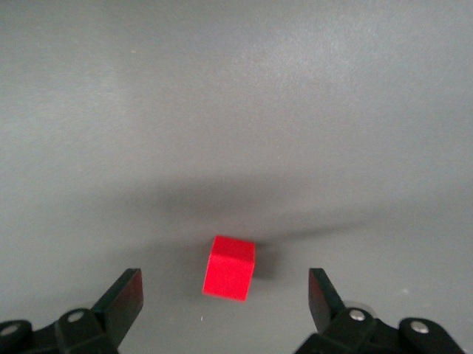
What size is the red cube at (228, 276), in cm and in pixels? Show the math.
Physical size ≈ 4.8 cm
Edge pixels: (224, 298), (236, 239)
Size in the image = sqrt((236 - 224)^2 + (298 - 239)^2) = 60 px
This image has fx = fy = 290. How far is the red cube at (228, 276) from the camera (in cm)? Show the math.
Distance from the camera = focal length * physical size / size in the image = 290 * 4.8 / 60 = 23.2 cm
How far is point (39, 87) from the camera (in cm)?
22.6
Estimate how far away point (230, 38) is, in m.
0.214
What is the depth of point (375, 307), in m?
0.259
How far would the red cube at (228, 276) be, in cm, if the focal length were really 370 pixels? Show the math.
Distance from the camera = focal length * physical size / size in the image = 370 * 4.8 / 60 = 29.6 cm
